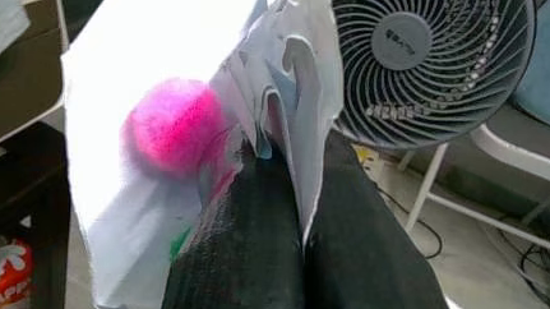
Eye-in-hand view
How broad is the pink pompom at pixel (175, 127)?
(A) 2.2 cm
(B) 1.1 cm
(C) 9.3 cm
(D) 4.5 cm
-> (A)
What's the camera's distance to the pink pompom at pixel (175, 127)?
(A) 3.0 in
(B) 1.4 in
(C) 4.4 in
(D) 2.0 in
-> (C)
